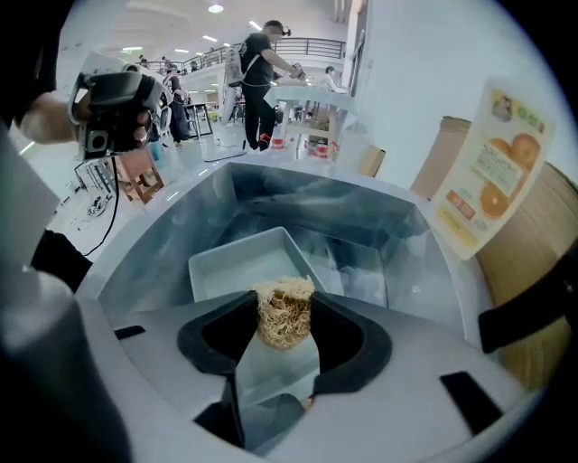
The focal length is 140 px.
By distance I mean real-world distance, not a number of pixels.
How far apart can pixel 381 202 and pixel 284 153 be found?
2.205ft

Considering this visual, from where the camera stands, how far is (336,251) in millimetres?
257

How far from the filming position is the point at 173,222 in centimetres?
14.0

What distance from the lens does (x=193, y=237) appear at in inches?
7.10

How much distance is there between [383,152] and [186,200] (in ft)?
2.82

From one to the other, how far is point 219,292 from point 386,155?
2.854 ft

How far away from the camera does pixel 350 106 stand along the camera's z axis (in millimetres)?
702

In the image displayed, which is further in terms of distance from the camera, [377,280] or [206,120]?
[206,120]

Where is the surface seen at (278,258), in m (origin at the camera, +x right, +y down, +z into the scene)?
(-0.015, 0.054, 0.230)

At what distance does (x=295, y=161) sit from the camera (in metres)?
0.23

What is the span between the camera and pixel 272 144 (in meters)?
0.70

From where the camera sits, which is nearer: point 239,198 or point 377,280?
point 377,280

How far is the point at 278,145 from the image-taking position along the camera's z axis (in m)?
0.69

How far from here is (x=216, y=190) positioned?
20.9 centimetres

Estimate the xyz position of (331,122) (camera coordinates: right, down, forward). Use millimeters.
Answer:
(339, -791, 860)

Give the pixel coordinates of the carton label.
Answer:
(491, 172)

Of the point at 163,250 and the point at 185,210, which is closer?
the point at 163,250

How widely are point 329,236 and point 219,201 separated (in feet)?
0.74
